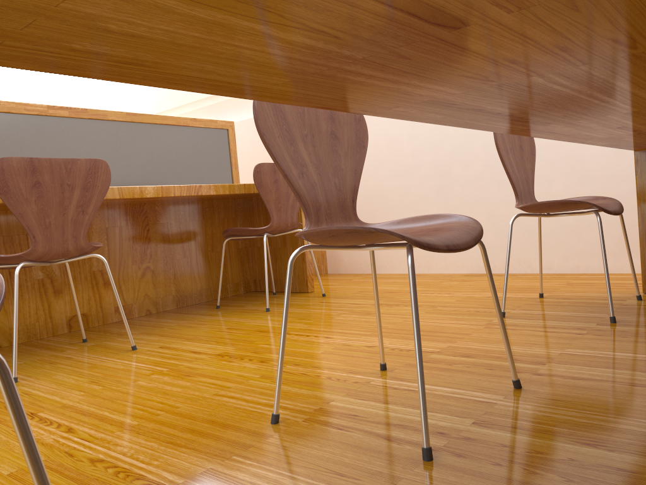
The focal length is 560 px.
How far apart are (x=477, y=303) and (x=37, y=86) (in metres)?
6.42

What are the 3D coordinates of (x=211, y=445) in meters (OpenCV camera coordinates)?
(-0.22, 0.39, 1.08)

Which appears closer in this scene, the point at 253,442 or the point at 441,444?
the point at 441,444

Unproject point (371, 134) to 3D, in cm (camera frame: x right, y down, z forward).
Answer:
(31, -70, 362)

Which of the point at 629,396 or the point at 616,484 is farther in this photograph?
the point at 629,396

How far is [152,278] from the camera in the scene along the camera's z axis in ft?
9.31

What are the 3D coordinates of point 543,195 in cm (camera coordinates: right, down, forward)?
(117, -25, 296)

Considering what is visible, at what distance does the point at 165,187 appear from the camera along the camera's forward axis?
239 centimetres

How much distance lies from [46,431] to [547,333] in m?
1.39

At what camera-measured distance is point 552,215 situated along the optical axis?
2.04 metres

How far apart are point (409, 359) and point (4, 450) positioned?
0.99m

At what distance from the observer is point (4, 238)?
91.0 inches

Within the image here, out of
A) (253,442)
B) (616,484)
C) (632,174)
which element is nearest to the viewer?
(616,484)

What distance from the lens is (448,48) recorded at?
488 millimetres

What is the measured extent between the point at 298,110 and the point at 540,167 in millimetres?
2088

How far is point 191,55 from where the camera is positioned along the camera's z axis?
0.44 metres

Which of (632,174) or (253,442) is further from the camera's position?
(632,174)

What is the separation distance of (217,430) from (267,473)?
0.82 feet

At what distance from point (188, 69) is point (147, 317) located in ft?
7.98

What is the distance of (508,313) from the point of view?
2.05 meters

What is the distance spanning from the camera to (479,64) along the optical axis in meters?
0.56

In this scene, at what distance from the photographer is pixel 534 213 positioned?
78.0 inches

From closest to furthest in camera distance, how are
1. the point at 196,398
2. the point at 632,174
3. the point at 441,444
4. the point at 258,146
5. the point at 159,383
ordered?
the point at 441,444 → the point at 196,398 → the point at 159,383 → the point at 632,174 → the point at 258,146
